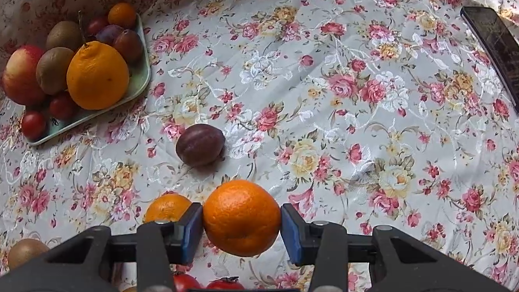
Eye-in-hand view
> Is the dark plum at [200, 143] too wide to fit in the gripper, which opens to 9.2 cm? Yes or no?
No.
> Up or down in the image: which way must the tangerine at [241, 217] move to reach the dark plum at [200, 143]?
up
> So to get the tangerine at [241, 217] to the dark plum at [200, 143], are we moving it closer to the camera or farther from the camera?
farther
